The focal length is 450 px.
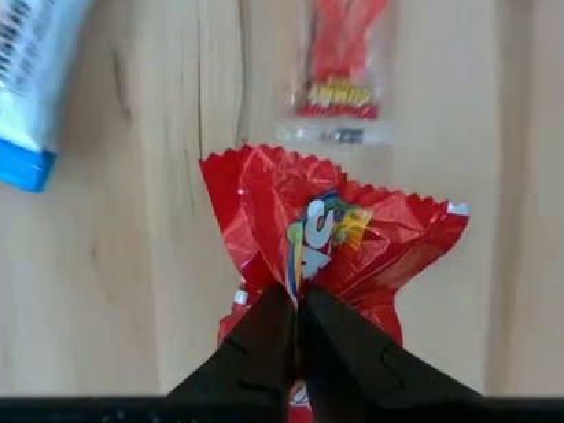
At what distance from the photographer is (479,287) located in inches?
7.06

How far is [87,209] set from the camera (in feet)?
0.46

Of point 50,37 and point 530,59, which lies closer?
point 50,37

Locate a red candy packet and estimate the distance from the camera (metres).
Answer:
(328, 254), 0.106 metres

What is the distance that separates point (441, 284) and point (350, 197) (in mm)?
87

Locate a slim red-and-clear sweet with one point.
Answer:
(338, 48)

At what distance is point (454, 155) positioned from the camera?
0.552ft

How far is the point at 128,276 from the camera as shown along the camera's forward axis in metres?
0.15

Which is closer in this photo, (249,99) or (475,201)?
(249,99)

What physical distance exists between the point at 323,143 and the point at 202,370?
0.11 m

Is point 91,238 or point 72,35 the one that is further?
point 91,238

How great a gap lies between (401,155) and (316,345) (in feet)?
0.32

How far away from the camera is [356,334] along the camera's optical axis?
3.05 inches

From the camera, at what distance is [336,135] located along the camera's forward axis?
156 millimetres

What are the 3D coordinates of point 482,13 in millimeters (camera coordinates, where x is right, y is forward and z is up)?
(71, 163, 70)

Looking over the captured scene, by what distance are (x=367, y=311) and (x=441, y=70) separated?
98mm

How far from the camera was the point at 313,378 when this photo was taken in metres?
0.09

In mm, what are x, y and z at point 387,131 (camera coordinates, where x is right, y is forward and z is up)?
(37, 161, 28)

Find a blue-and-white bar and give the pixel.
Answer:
[17, 76]

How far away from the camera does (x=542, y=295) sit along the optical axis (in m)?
0.19
